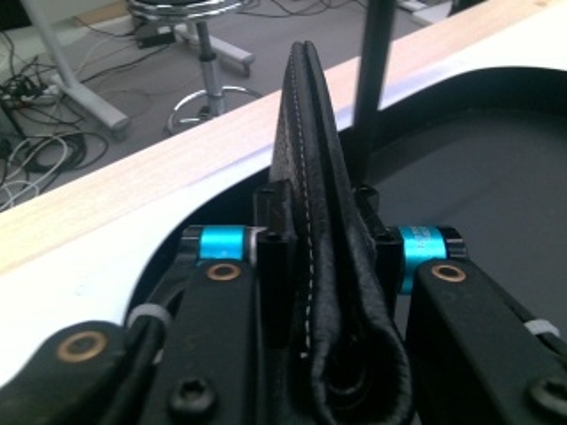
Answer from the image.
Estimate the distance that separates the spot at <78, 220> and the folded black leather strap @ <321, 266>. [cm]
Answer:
18.7 cm
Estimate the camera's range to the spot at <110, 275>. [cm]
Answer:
18.5 cm
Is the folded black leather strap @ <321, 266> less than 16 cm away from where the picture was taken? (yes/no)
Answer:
yes
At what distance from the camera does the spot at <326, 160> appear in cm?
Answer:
11.2 cm
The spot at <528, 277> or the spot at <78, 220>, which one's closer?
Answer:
the spot at <528, 277>
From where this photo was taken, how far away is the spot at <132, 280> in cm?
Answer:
18.3 cm
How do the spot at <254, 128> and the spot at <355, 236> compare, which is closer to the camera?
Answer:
the spot at <355, 236>
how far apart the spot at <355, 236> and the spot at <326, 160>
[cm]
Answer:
3.2 cm
